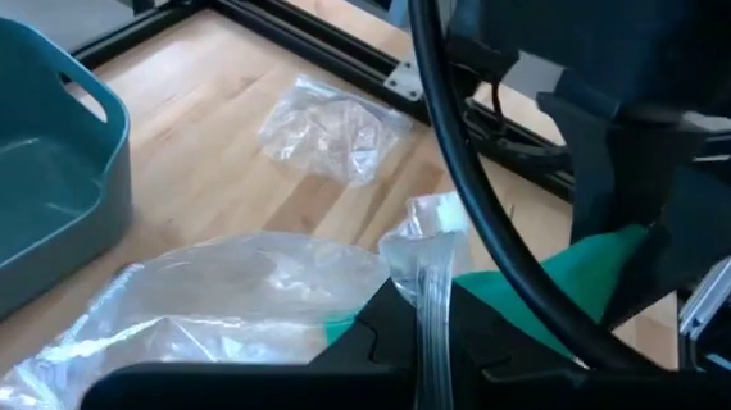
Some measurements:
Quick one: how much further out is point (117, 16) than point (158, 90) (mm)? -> 1218
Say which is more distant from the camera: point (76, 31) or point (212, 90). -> point (76, 31)
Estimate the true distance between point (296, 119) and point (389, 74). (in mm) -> 177
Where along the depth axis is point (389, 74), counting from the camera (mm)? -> 588
